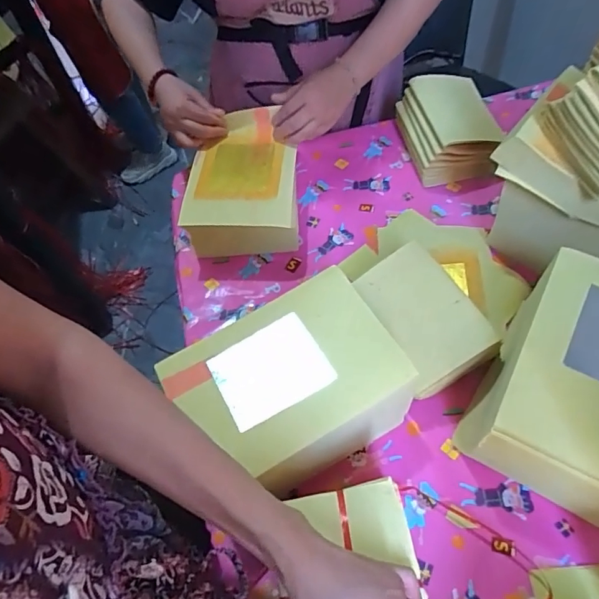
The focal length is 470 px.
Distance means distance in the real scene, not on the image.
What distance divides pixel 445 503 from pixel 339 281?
0.272 metres

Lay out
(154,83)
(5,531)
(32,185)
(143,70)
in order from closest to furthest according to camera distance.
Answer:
(5,531), (154,83), (143,70), (32,185)

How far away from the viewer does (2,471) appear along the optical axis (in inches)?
7.82

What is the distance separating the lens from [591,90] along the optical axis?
1.480 ft

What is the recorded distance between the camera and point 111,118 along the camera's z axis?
70.39 inches

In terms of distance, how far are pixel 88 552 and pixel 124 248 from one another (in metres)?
1.579

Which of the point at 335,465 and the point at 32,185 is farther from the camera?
the point at 32,185

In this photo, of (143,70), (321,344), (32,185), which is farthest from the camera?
(32,185)

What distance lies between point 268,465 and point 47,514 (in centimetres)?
24.5

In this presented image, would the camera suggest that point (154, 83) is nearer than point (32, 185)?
Yes

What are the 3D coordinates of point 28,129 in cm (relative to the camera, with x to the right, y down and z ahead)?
(-87.1, -54.5, 152.2)

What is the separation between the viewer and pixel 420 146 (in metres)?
0.723

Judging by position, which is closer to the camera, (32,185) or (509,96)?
(509,96)

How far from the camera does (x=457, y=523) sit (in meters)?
0.511

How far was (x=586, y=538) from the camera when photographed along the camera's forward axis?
49.9 centimetres

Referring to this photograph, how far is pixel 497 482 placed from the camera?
53.0cm

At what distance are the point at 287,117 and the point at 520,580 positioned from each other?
651mm

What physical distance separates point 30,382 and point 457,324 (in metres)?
0.427

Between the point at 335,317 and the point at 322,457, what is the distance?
16.3 centimetres

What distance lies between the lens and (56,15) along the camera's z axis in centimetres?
147.2

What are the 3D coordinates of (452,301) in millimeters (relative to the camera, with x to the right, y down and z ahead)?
(180, 3, 556)

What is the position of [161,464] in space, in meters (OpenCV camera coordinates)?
(-0.096, 0.115, 0.330)

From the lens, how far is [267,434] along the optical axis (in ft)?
1.517
